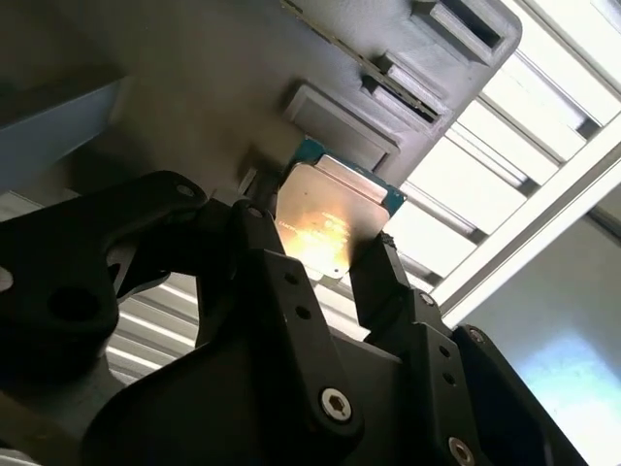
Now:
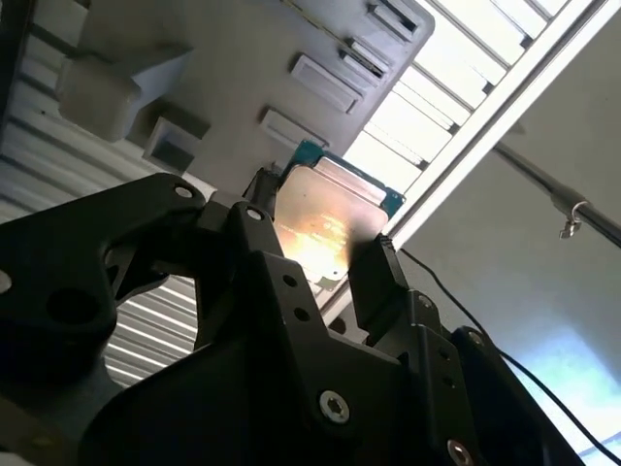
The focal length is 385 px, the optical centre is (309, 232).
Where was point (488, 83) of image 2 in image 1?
[589, 120]
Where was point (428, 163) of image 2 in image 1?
[488, 235]
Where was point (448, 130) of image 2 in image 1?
[522, 190]
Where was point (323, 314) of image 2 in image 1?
hidden
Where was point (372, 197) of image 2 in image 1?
moved
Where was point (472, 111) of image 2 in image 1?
[561, 164]
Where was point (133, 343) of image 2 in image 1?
hidden
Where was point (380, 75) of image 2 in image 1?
[432, 118]
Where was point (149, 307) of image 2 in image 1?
hidden
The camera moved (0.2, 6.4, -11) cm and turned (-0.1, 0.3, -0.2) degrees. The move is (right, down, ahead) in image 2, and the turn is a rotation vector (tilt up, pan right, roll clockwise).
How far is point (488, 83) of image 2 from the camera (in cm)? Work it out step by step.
Match in image 1: (589, 120)
Lens distortion: small
Without the rotation = (589, 120) rotated by (0.1, -0.3, 0.2) degrees = (586, 121)
Disparity in x = 586 - 488 = 98 px
Pixels from centre = 586 - 309 = 277 px
Depth = (focal length * move right - pixels from centre * move ahead) / disparity = (385 * 0.2 - 277 * (-11)) / 98 = (77 - (-3047)) / 98 = 3124 / 98 = 31.9 cm
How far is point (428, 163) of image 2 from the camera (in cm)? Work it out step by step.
Match in image 1: (488, 235)
Lens distortion: small
Without the rotation = (488, 235) rotated by (0.1, -0.3, 0.2) degrees = (486, 235)
Disparity in y = 235 - 163 = 72 px
Pixels from centre = 235 - 232 = 3 px
Depth = (focal length * move down - pixels from centre * move ahead) / disparity = (385 * 6.4 - 3 * (-11)) / 72 = (2464 - (-33)) / 72 = 2497 / 72 = 34.7 cm
